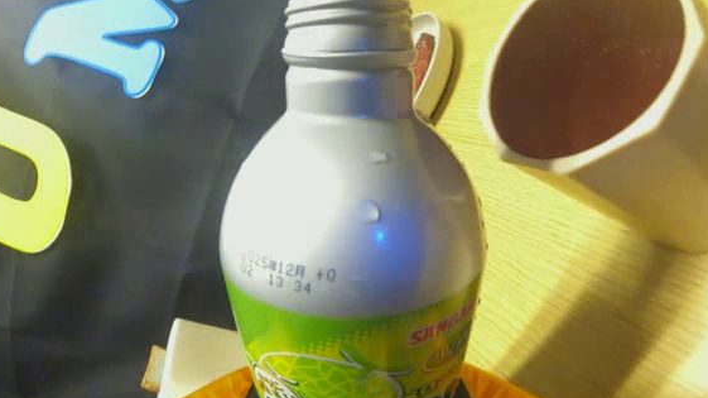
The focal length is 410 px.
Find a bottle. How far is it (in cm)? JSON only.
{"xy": [350, 235], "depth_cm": 7.4}
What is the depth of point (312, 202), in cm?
7.6
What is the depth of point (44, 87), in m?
0.543
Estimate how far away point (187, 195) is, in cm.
66.3
